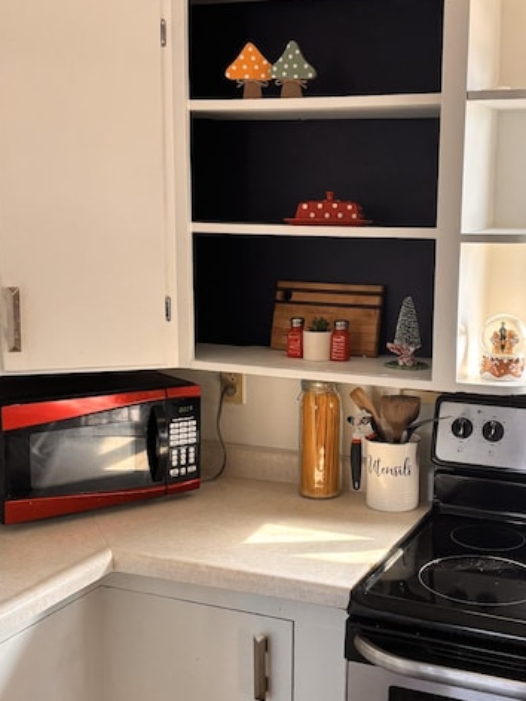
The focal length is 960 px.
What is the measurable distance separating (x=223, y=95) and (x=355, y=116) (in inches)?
14.1

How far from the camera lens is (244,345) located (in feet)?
7.86

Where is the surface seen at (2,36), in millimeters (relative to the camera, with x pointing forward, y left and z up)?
(1939, 507, 615)

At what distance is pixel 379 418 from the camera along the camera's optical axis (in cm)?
214

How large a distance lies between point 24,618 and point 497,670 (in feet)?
2.69

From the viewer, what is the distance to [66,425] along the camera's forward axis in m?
2.04

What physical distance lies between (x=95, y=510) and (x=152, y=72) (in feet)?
3.09

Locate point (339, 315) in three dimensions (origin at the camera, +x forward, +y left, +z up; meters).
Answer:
(2.25, -0.18, 0.08)

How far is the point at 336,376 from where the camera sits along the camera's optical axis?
79.9 inches

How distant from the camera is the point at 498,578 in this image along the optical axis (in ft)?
5.75

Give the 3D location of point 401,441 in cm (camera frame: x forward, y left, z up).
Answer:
(210, -31, -20)

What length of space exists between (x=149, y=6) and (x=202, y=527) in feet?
3.57

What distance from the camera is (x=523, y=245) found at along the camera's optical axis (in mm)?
2111

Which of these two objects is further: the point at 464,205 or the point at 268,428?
the point at 268,428

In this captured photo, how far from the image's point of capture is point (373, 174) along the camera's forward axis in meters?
2.20

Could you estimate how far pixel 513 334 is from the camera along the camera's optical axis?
1.96 meters

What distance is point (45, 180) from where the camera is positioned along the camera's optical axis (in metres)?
2.00

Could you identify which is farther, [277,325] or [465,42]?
[277,325]

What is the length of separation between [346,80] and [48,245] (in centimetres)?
76

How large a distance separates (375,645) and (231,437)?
2.93ft
